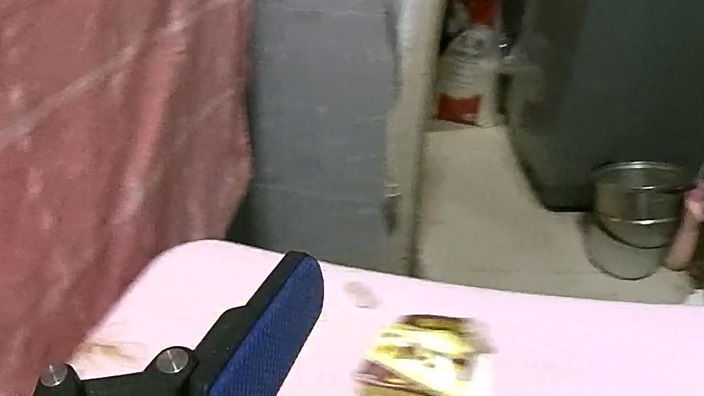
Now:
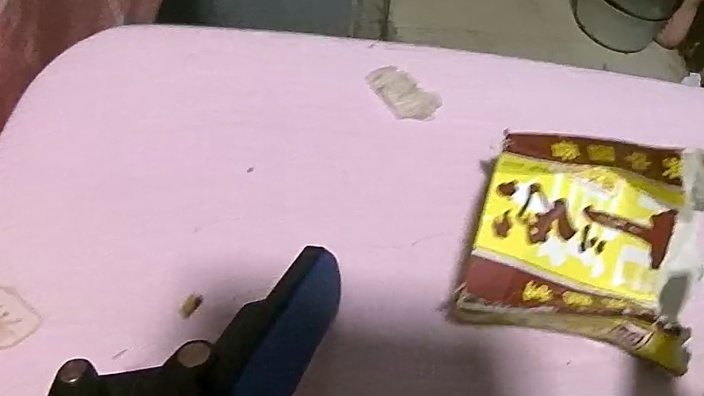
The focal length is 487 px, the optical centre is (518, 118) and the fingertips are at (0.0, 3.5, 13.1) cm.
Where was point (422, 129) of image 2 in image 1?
[367, 313]
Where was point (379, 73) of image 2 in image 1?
[351, 283]
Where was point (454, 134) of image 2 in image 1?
[384, 316]
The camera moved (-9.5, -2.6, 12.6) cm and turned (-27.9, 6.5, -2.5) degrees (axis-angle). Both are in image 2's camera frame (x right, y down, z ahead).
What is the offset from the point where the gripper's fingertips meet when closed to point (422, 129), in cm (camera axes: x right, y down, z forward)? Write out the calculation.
Match in image 1: (367, 313)
Lens distortion: too large to triangulate
Estimated depth ≈ 15.4 cm
Right of the camera = (x - centre x) · depth / focal length = (422 - 518) · 15.4 / 487 = -3.0 cm
Down from the camera = (y - centre y) · depth / focal length = (129 - 118) · 15.4 / 487 = 0.3 cm
Offset = (right, down, depth) - fingertips = (-3.0, 0.3, 15.4) - (0.0, 3.5, 13.1) = (-3.0, -3.2, 2.3) cm
Between the fingers? no
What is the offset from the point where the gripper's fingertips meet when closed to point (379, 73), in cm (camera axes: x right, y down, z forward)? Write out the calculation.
Match in image 1: (351, 283)
Lens distortion: too large to triangulate
Estimated depth ≈ 16.2 cm
Right of the camera ≈ -4.8 cm
Down from the camera ≈ -1.6 cm
Offset = (right, down, depth) - fingertips = (-4.8, -1.6, 16.2) - (0.0, 3.5, 13.1) = (-4.8, -5.1, 3.1) cm
Between the fingers? no
